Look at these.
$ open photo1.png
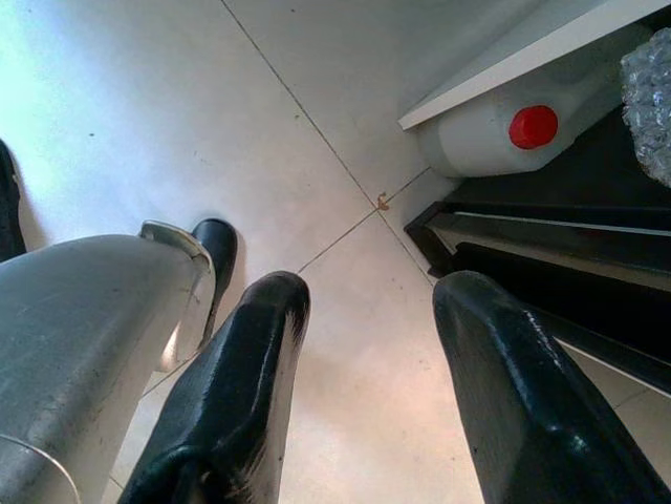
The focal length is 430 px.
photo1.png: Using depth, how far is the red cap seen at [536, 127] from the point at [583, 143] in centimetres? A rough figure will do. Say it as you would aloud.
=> seven centimetres
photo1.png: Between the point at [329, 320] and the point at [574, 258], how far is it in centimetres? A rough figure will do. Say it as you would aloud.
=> thirty-nine centimetres
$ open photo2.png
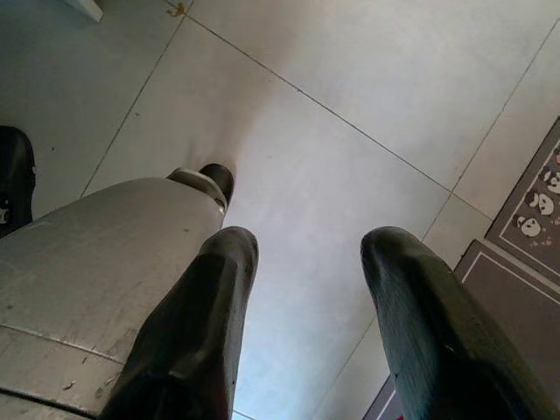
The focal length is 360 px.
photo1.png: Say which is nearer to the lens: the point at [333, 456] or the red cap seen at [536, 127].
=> the red cap seen at [536, 127]
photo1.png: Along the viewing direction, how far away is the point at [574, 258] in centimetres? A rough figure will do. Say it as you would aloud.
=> thirty-four centimetres
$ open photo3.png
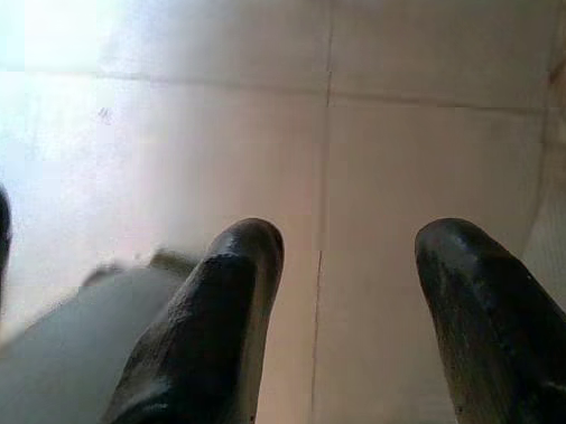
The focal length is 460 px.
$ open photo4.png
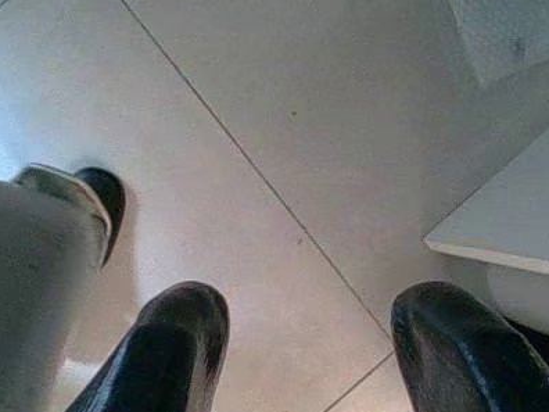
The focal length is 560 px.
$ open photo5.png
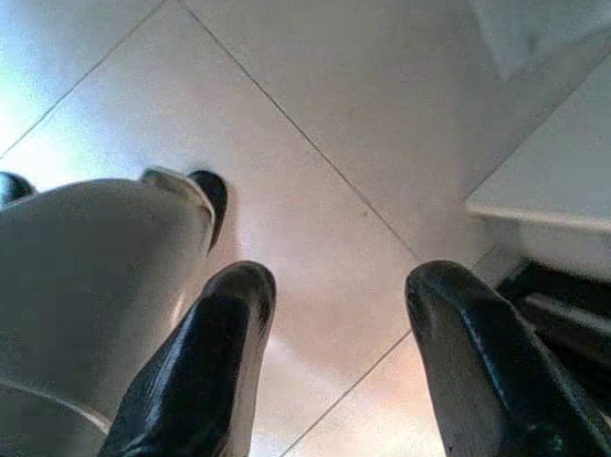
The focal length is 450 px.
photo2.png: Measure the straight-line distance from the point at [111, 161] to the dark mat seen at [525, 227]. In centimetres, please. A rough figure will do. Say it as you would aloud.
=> seventy-nine centimetres
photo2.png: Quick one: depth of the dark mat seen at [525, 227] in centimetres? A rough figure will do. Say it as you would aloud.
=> sixty-nine centimetres
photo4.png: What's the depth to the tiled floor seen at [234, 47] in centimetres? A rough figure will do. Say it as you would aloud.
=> sixty-one centimetres
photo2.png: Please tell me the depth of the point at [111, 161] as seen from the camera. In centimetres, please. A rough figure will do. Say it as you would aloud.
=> sixty centimetres
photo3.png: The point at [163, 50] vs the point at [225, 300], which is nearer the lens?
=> the point at [225, 300]
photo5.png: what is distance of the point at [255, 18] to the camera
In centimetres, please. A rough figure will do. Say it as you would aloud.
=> fifty-seven centimetres
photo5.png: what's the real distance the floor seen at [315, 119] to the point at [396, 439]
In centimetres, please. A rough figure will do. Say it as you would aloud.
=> fifty-one centimetres
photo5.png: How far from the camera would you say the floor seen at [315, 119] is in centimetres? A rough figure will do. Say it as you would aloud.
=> sixty-one centimetres
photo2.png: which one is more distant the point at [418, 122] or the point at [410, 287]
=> the point at [418, 122]
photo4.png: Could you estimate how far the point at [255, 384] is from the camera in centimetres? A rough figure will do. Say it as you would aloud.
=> sixty-four centimetres
